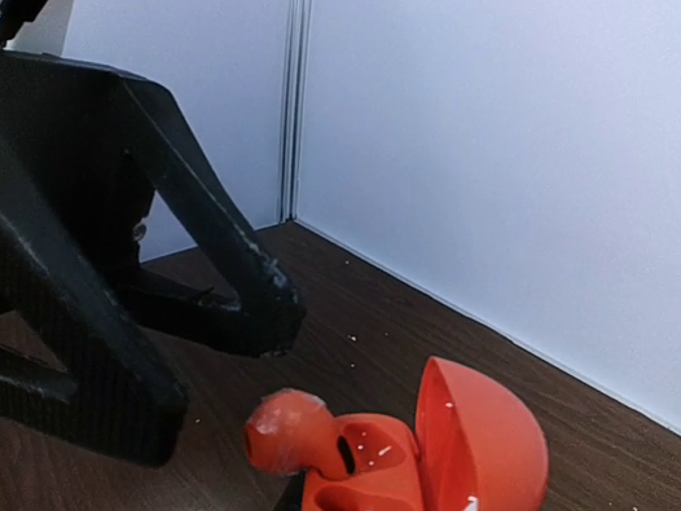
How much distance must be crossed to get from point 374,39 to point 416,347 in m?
0.50

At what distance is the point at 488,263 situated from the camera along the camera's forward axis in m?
0.63

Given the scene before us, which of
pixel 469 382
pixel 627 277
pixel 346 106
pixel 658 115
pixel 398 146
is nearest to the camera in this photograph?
pixel 469 382

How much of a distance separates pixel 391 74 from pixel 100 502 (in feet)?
2.29

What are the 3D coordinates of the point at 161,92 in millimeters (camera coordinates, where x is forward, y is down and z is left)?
(105, -43, 48)

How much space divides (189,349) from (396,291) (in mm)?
337

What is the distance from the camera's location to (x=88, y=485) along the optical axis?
0.33 metres

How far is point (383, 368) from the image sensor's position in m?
0.53

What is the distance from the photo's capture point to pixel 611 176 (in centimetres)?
46.4

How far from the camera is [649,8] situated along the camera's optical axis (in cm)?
36.8

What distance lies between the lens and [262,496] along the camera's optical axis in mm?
355

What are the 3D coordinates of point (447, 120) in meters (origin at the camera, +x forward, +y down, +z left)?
(0.619, -0.200, -0.158)

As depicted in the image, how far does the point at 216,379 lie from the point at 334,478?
45.0 cm

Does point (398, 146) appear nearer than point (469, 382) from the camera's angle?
No

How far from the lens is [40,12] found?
7.8cm

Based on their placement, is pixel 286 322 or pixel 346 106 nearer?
pixel 286 322

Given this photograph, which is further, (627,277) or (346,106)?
(346,106)

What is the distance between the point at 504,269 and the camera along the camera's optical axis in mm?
610

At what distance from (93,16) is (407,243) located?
63.6 centimetres

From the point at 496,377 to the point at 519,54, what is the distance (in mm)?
426

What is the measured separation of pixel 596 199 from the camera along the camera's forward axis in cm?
48.7

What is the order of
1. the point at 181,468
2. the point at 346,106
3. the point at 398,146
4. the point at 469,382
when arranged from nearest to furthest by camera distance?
the point at 469,382 < the point at 181,468 < the point at 398,146 < the point at 346,106

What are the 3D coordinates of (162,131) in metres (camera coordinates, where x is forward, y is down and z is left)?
(0.094, -0.029, 0.041)
